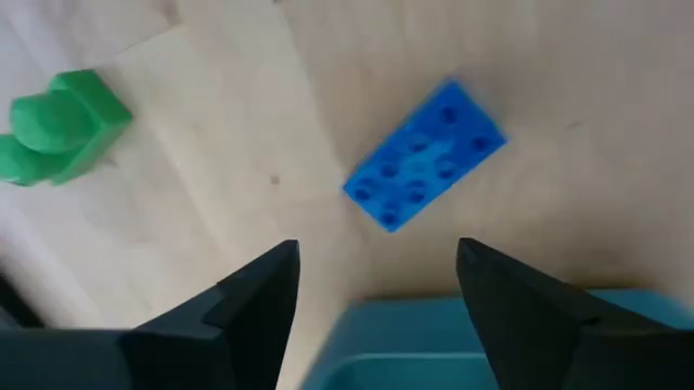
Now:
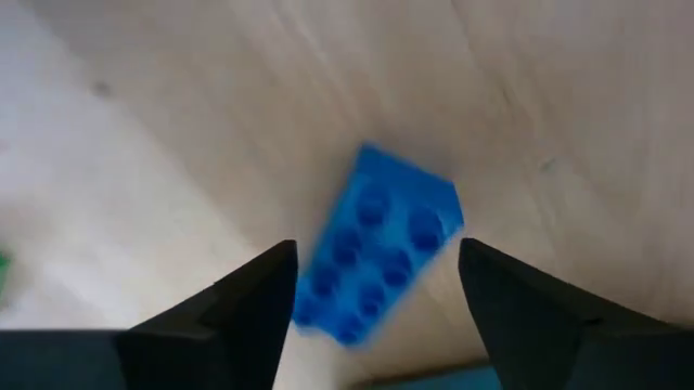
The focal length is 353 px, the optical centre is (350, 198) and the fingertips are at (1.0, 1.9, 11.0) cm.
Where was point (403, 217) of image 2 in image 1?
[460, 132]
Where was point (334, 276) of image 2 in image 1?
[398, 164]
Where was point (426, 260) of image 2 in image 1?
[474, 161]
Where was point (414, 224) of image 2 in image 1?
[469, 137]
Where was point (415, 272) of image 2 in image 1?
[465, 170]
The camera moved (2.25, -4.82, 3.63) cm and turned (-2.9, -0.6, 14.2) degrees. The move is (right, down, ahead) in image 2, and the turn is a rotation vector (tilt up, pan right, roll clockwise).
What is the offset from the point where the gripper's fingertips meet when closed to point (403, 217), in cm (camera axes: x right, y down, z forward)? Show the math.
In image 1: (460, 132)
Lens distortion: small
Without the rotation = (460, 132) rotated by (2.9, 0.6, -14.2) degrees = (443, 87)
Parallax in y = 87 - 217 = -130 px
Pixels from centre = 87 - 198 = -111 px
Depth = (focal length * move down - pixels from centre * move ahead) / parallax = (353 * (-4.82) - (-111) * 3.63) / (-130) = (-1701.46 - (-402.93)) / (-130) = -1298.53 / (-130) = 10.0 cm
Right of the camera = (x - centre x) * depth / focal length = (403 - 350) * 10.0 / 353 = 1.5 cm
Down from the camera = (y - centre y) * depth / focal length = (217 - 198) * 10.0 / 353 = 0.5 cm
From the fingertips = (right, down, depth) - fingertips = (1.5, 0.5, 10.0) - (1.0, 1.9, 11.0) = (0.5, -1.4, -1.0) cm
If I closed now, would that point be between the fingertips? maybe
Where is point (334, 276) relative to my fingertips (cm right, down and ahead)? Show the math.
In image 1: (398, 164)
Lens distortion: small
Without the rotation = (398, 164) rotated by (2.9, 0.6, -14.2) degrees = (390, 135)
Parallax in y = 135 - 276 = -141 px
Pixels from centre = 135 - 198 = -63 px
Depth = (focal length * move down - pixels from centre * move ahead) / parallax = (353 * (-4.82) - (-63) * 3.63) / (-141) = (-1701.46 - (-228.69)) / (-141) = -1472.77 / (-141) = 10.4 cm
Right of the camera = (x - centre x) * depth / focal length = (334 - 350) * 10.4 / 353 = -0.5 cm
Down from the camera = (y - centre y) * depth / focal length = (276 - 198) * 10.4 / 353 = 2.3 cm
From the fingertips = (right, down, depth) - fingertips = (-0.5, 2.3, 10.4) - (1.0, 1.9, 11.0) = (-1.5, 0.4, -0.6) cm
If I closed now, would that point be between the fingertips? yes
